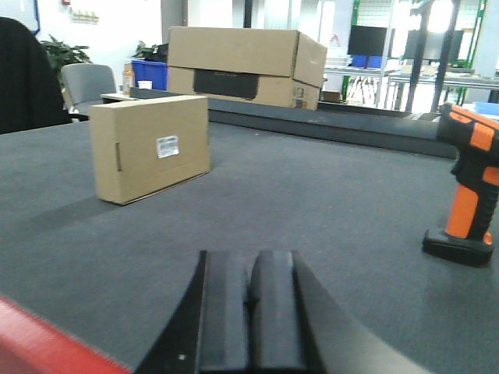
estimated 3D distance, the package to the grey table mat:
278 millimeters
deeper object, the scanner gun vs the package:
The package
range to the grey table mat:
632 millimeters
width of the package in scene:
152 millimeters
